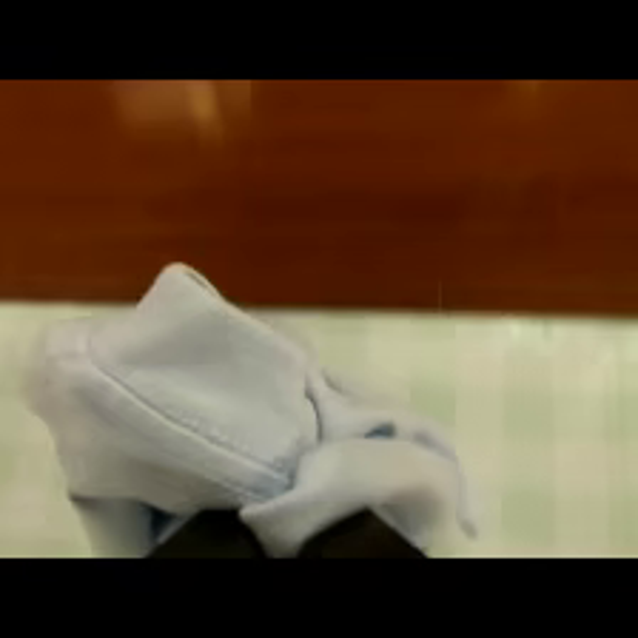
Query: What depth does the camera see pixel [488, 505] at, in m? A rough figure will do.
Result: approximately 0.53 m
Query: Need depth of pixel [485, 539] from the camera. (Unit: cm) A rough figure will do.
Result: approximately 52 cm
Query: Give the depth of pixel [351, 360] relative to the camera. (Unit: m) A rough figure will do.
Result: approximately 0.59 m
